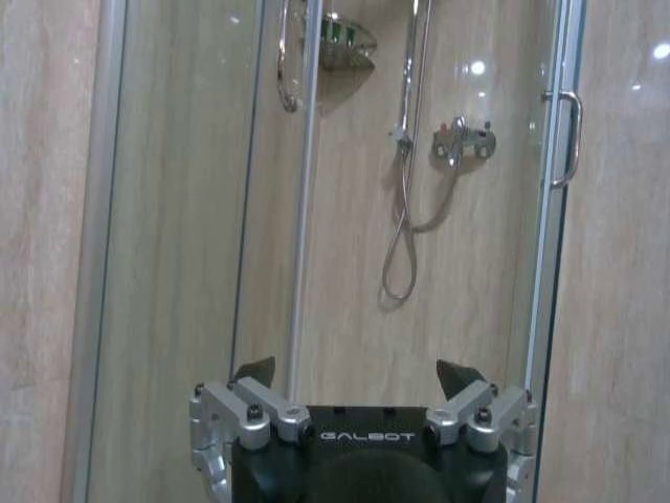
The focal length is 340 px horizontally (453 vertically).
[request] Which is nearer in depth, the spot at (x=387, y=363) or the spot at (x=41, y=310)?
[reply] The spot at (x=41, y=310).
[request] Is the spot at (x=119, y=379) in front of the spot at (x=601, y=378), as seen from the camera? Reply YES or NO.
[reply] YES.
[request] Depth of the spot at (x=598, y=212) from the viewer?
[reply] 1015 mm.
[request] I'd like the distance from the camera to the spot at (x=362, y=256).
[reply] 1277 mm.
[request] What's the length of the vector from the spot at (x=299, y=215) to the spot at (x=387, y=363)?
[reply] 809 mm.
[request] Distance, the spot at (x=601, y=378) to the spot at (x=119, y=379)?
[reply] 1231 mm.
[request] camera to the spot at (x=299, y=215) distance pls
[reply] 518 mm.
